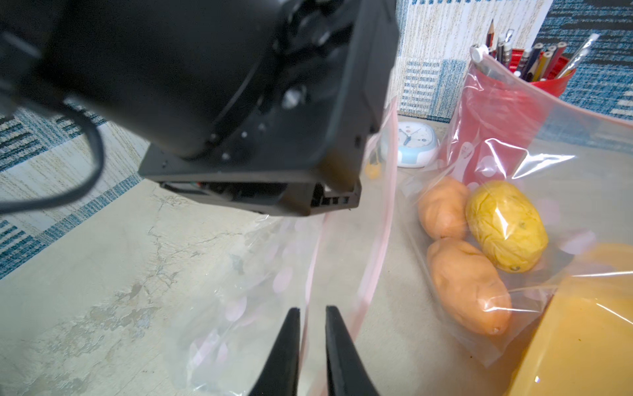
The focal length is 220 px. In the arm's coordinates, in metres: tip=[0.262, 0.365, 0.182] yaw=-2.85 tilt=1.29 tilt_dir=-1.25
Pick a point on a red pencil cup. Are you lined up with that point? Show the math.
Red pencil cup: at (511, 102)
Spot straight below the gripper: (333, 394)
Error right in the picture: about 0.217 m
Error up in the picture: about 0.212 m
Picture right, in the arm's axes = (cos(yaw), sin(yaw)) = (cos(-2.85), sin(-2.85)) = (-0.958, -0.287)
Picture up, in the arm's axes = (-sin(yaw), cos(yaw)) = (0.287, -0.958)
Move = error right * picture right + error up * picture up = 0.217 * (-0.958, -0.287) + 0.212 * (0.287, -0.958) = (-0.147, -0.265) m
New position = tip + move = (0.262, 0.365) + (-0.147, -0.265) = (0.115, 0.100) m
Distance to move = sqrt((-0.147)^2 + (-0.265)^2) = 0.303 m
Lined up (within 0.02 m)? 0.303 >= 0.02, so no
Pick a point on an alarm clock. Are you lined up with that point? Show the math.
Alarm clock: at (418, 145)
Spot straight below the gripper: (333, 394)
Error right in the picture: about 0.175 m
Error up in the picture: about 0.316 m
Picture right, in the arm's axes = (cos(yaw), sin(yaw)) = (cos(-2.85), sin(-2.85)) = (-0.958, -0.287)
Picture up, in the arm's axes = (-sin(yaw), cos(yaw)) = (0.287, -0.958)
Move = error right * picture right + error up * picture up = 0.175 * (-0.958, -0.287) + 0.316 * (0.287, -0.958) = (-0.077, -0.353) m
New position = tip + move = (0.262, 0.365) + (-0.077, -0.353) = (0.185, 0.012) m
Distance to move = sqrt((-0.077)^2 + (-0.353)^2) = 0.361 m
Lined up (within 0.02 m)? 0.361 >= 0.02, so no
